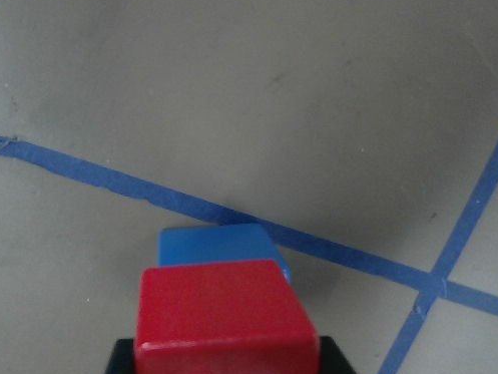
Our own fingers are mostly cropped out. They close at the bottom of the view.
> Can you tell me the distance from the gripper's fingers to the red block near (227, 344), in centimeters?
4
